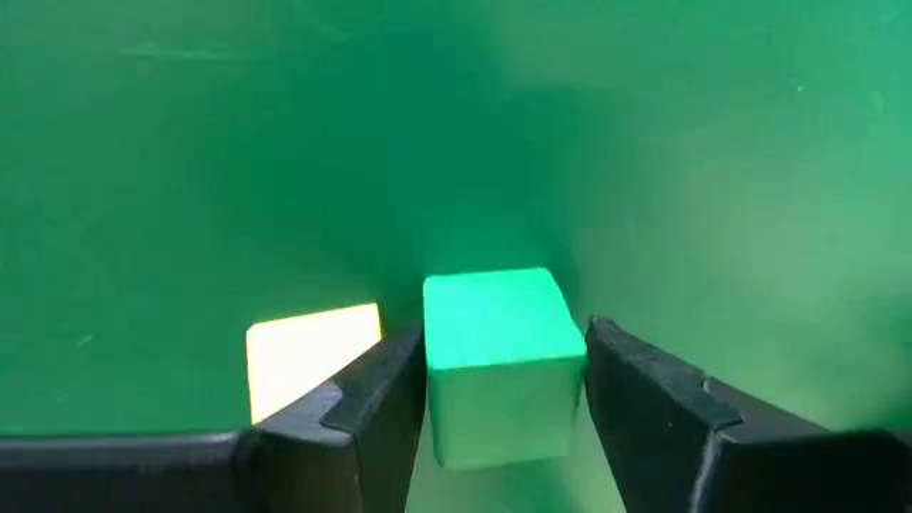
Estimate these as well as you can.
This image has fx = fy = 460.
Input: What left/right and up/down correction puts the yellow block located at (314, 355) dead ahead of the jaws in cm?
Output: 4.6 cm to the left, 0.4 cm down
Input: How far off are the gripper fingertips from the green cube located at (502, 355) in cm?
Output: 1.9 cm
